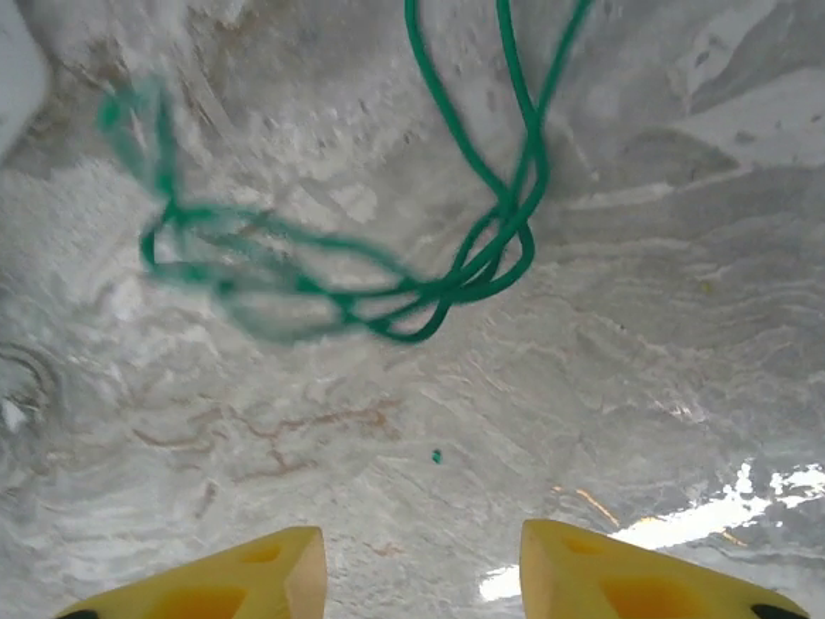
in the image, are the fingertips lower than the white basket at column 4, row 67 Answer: Yes
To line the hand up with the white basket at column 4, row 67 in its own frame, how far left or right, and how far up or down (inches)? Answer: Left by 6 inches; up by 3 inches
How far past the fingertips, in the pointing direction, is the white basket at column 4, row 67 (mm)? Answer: 154 millimeters
